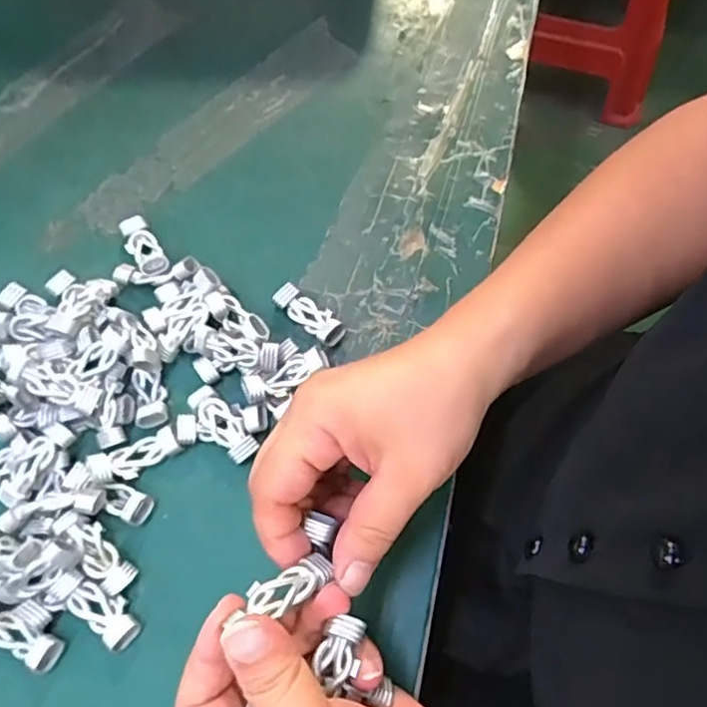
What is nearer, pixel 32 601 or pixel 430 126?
pixel 32 601

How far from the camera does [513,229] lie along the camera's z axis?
3.926 ft

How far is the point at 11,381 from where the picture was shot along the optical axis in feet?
1.088

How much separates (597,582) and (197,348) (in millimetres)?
227

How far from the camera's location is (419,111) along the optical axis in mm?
401

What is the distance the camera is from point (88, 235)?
15.31 inches

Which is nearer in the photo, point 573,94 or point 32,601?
point 32,601

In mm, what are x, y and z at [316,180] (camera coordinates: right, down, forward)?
(-20, -106, 396)

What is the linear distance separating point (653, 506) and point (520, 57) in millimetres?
333

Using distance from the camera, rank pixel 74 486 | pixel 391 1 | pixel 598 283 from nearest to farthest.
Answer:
pixel 598 283
pixel 74 486
pixel 391 1

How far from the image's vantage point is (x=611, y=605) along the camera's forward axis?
0.194 meters

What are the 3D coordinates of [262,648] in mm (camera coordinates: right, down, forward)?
(-29, 100, 209)

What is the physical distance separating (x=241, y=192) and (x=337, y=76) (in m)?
0.104

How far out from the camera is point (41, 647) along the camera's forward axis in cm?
29.4

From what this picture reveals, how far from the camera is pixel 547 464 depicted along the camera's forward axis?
0.359 meters

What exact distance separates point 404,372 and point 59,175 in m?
0.284

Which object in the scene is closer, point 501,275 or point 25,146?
point 501,275

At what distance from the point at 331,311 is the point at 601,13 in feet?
5.077

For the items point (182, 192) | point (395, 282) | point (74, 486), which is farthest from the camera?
point (182, 192)

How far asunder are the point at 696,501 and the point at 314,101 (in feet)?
1.109

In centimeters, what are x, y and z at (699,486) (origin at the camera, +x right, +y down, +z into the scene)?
(11.2, 4.3, 18.2)

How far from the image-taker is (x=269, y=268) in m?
0.375

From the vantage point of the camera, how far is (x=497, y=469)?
363mm
